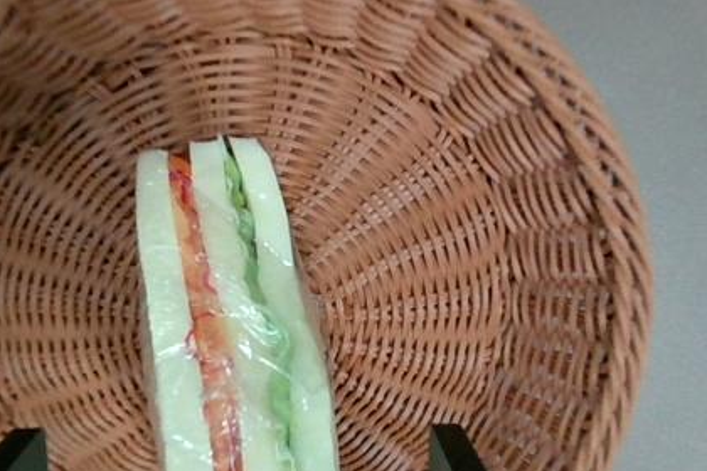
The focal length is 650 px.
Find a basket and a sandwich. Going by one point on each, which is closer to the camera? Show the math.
Basket: pixel (448, 157), depth ≈ 25.5 cm
Sandwich: pixel (233, 350), depth ≈ 18.5 cm
Compare the depths: 18.5 < 25.5
Answer: sandwich
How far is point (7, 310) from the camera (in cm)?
26.1
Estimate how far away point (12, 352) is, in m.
0.27
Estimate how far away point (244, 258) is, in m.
0.21
